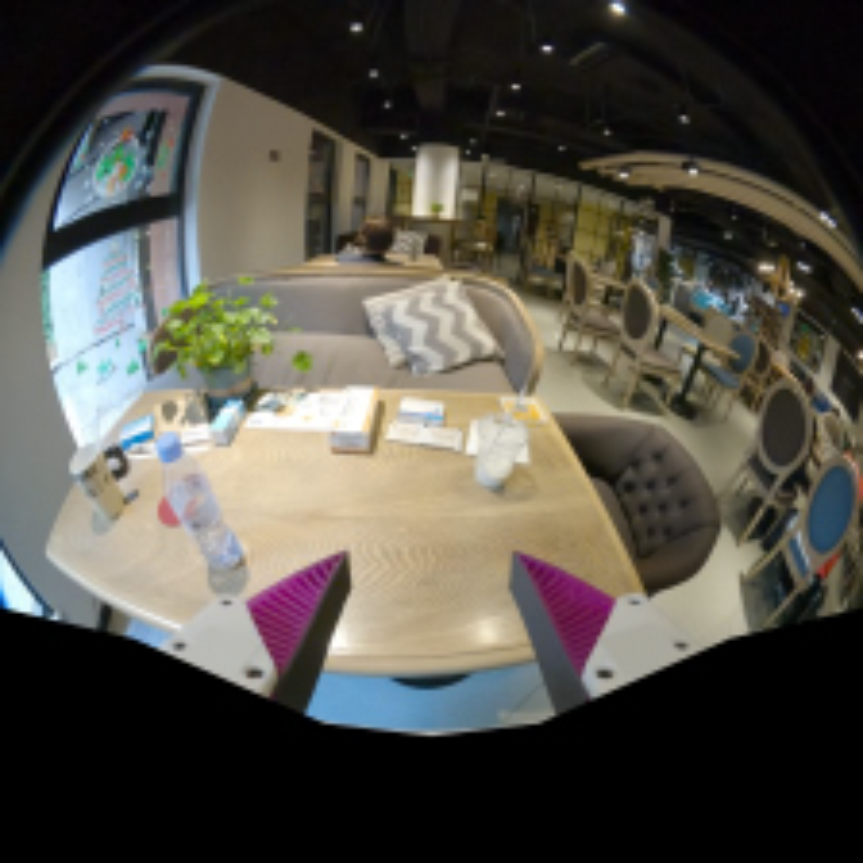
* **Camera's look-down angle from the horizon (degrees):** 37 degrees
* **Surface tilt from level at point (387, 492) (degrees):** 0 degrees
